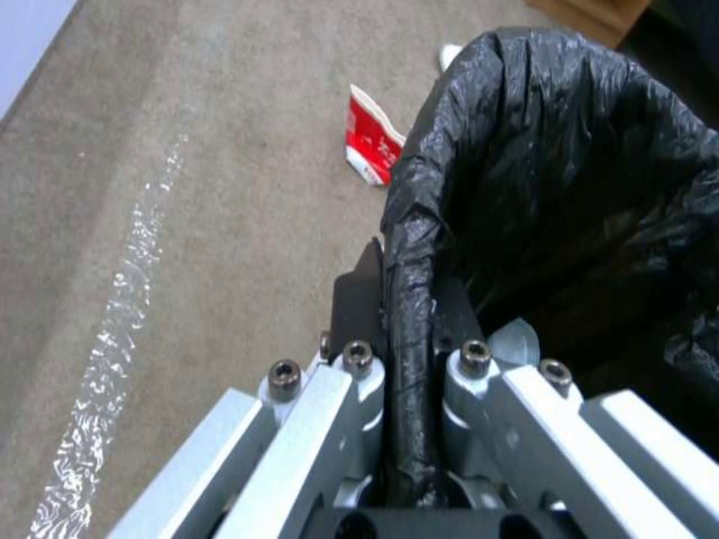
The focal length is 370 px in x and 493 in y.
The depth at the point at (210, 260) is 53 centimeters.
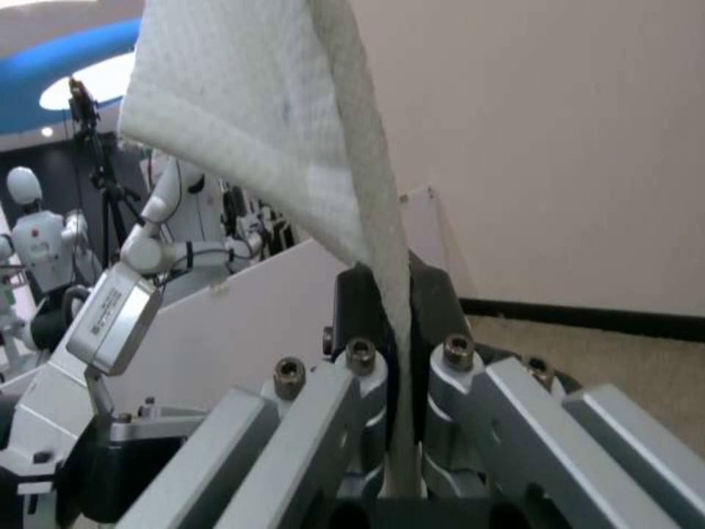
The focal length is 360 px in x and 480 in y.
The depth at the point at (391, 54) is 139 centimeters.
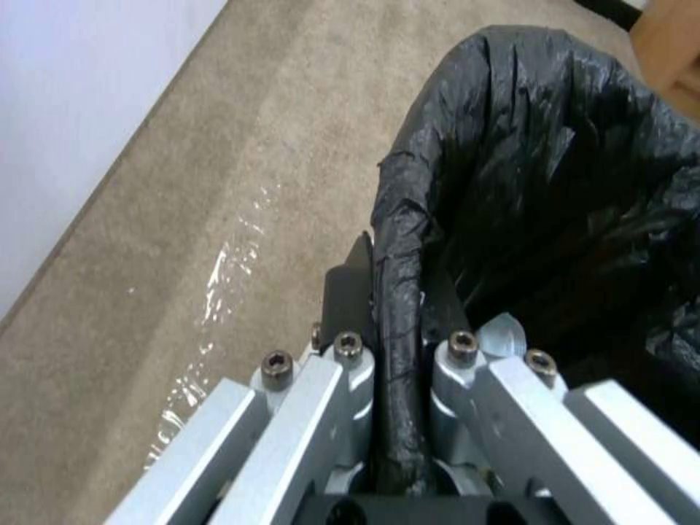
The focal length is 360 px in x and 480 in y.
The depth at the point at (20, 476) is 34 centimeters.
